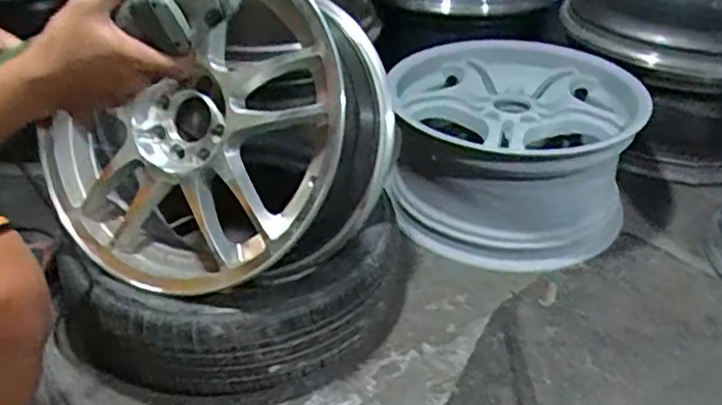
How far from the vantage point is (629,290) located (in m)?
1.143

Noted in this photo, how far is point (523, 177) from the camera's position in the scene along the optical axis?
1.139m

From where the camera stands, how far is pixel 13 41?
0.664 m

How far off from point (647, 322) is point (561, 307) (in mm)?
136

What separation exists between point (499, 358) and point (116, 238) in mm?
578

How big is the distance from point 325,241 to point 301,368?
19.0 centimetres

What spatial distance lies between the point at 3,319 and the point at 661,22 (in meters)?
1.338

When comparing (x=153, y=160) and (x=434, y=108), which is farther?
(x=434, y=108)

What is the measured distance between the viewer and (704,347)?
3.389 feet

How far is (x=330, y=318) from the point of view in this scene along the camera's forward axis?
3.010ft

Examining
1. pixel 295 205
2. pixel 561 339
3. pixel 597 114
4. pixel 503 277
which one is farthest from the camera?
pixel 597 114

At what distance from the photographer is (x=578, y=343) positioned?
1.033 metres

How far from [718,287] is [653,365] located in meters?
0.229

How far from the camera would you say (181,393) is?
3.046 feet

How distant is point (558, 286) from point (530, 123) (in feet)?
0.922

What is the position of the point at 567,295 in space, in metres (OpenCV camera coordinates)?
(0.336, 0.152, 1.109)

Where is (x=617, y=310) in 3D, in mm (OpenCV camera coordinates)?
(412, 175, 1094)

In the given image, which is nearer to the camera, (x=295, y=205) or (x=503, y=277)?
(x=295, y=205)

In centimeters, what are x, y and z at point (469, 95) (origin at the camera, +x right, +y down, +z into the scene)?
(20.6, -20.2, 128.9)

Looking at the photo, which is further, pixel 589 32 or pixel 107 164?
pixel 589 32

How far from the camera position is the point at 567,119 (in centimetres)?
123.5

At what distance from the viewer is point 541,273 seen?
1164 millimetres

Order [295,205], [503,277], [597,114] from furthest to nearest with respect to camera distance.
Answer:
[597,114], [503,277], [295,205]
